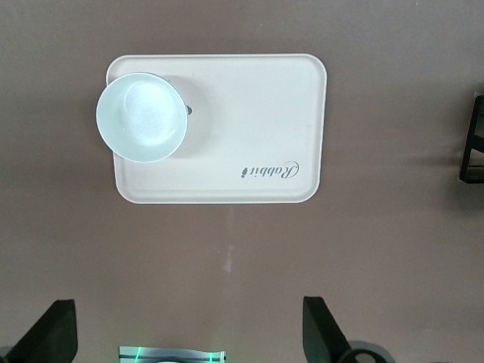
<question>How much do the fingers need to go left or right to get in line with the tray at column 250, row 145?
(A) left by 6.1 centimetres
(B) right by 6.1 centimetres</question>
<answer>B</answer>
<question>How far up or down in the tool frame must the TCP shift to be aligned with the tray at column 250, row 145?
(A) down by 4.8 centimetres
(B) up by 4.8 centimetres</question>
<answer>B</answer>
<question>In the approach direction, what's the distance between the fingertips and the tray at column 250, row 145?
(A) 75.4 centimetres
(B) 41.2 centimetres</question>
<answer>B</answer>
